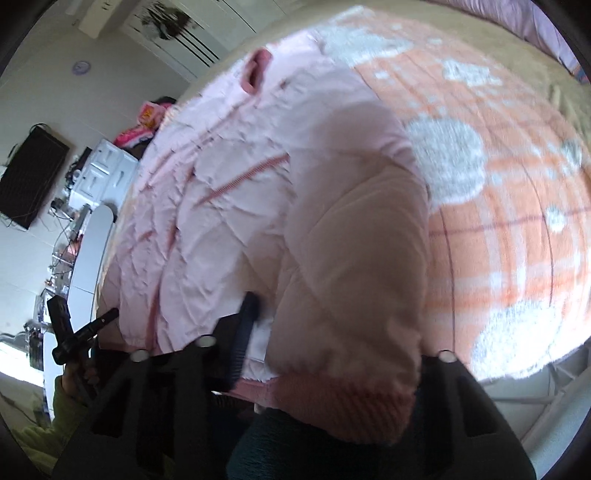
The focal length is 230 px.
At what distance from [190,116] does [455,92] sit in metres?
0.446

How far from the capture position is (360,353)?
0.237 ft

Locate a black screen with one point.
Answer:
(30, 181)

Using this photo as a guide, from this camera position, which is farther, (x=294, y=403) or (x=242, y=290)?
(x=242, y=290)

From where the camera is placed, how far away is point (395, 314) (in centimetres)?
7.7

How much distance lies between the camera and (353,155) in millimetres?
137

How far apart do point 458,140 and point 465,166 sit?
2.8cm

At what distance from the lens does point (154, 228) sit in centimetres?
32.1

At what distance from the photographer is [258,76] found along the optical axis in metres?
0.279

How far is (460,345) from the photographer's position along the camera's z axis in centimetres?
9.3

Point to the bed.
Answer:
(517, 207)

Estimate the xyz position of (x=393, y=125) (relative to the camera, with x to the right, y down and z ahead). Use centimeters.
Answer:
(6.7, -8.0, 12.9)

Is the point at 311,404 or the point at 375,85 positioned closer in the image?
the point at 311,404

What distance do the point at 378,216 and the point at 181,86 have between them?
12.297ft

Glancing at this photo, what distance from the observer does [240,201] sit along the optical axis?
204 mm

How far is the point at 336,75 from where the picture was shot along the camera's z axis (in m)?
0.204

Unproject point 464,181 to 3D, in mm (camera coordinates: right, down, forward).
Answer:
(116, -42, 119)

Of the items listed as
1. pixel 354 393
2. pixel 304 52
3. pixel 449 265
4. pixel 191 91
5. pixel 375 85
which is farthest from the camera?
pixel 191 91

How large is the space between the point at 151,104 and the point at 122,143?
2.464 ft
